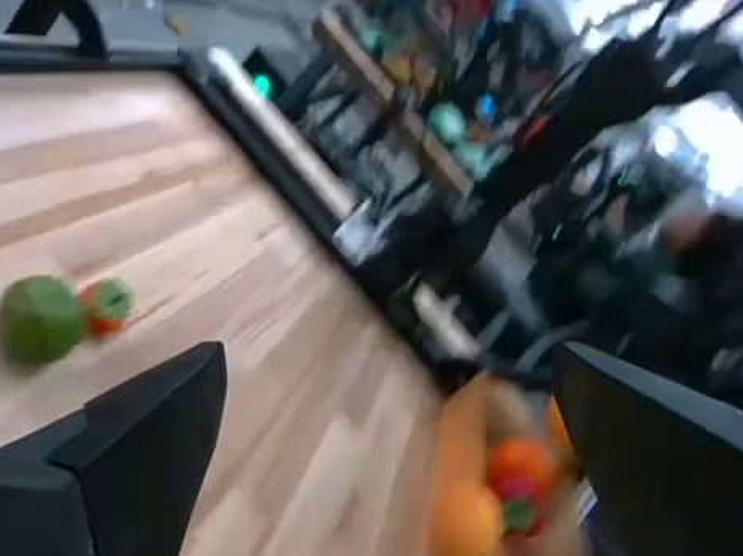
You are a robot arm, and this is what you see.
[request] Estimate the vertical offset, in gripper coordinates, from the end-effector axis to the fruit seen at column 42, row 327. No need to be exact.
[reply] Down: 7 centimeters
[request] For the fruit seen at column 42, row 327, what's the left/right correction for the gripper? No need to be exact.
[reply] Left: 18 centimeters
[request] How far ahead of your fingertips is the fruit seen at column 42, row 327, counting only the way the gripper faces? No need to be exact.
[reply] 16 centimeters
